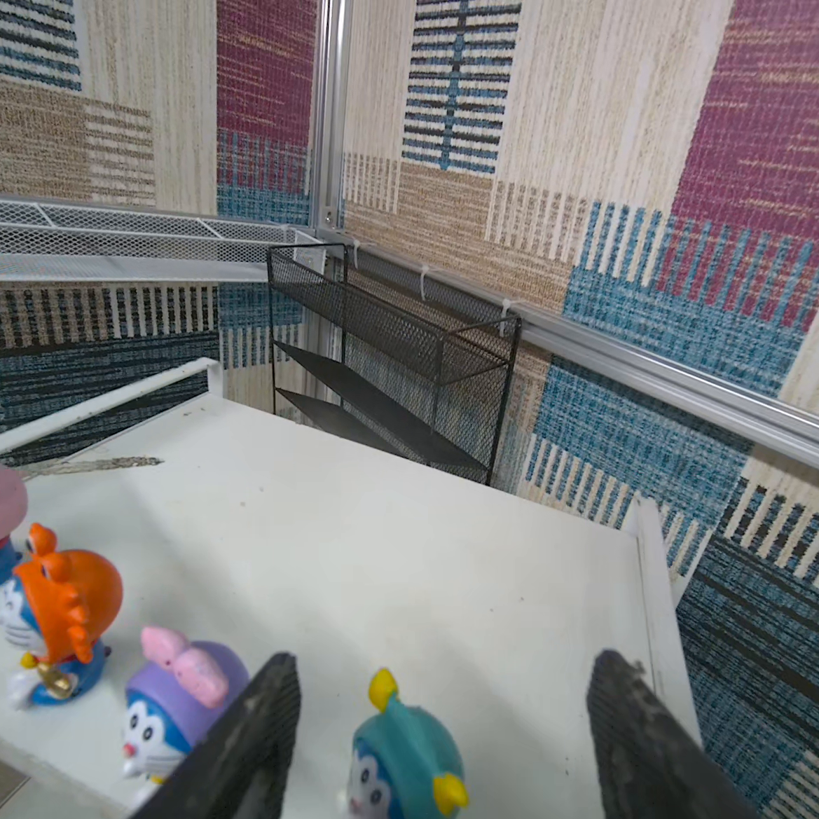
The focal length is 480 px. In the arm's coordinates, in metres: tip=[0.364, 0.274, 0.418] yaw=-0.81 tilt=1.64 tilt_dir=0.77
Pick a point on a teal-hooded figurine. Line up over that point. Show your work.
Teal-hooded figurine: pixel (404, 789)
Going straight down, the gripper lands at: (419, 772)
Offset right in the picture: about -0.003 m
Offset up in the picture: about -0.001 m
Picture right, in the arm's axes = (cos(yaw), sin(yaw)) = (cos(-0.81), sin(-0.81)) = (0.689, -0.724)
Picture up, in the arm's axes = (-sin(yaw), cos(yaw)) = (0.724, 0.689)
Move = offset right * picture right + offset up * picture up = -0.003 * (0.689, -0.724) + (-0.001) * (0.724, 0.689) = (-0.003, 0.001) m
New position = tip + move = (0.364, 0.274) + (-0.003, 0.001) = (0.361, 0.275) m
Length of the move = sqrt((-0.003)^2 + 0.001^2) = 0.003 m
Lined up before moving (within 0.02 m)? 0.003 < 0.02, so yes
